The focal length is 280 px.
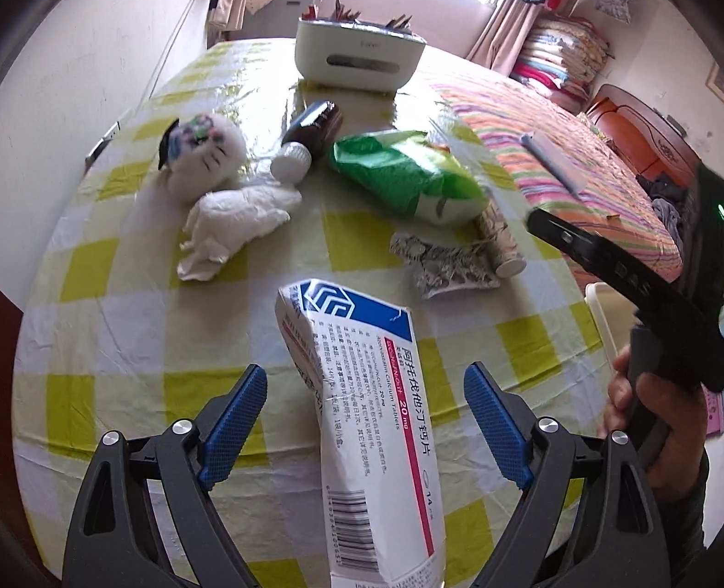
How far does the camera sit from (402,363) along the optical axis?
0.426 feet

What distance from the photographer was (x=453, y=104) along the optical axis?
0.491 metres

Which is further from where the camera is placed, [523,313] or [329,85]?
[329,85]

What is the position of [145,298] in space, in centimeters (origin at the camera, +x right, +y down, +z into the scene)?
(-14.4, 0.3, 14.9)

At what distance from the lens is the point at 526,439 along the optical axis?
0.218 ft

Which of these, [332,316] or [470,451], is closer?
[332,316]

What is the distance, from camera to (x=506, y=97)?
0.677 m

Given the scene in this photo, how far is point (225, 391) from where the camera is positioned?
137mm

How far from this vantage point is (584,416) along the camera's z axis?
173 mm

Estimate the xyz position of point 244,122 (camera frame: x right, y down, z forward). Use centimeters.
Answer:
(-14.2, -20.6, 27.4)

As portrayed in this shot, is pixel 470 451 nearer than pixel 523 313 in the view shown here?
Yes

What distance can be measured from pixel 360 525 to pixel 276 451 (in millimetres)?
75

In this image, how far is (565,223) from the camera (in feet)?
0.460

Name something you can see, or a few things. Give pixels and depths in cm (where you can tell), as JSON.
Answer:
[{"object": "pill box", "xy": [363, 435], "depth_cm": 9.4}, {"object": "bench", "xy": [111, 324]}]

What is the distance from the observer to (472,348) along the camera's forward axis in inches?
7.26

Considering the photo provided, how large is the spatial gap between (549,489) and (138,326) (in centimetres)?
21.2

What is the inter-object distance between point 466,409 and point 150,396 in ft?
0.631

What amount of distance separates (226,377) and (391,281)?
125 millimetres
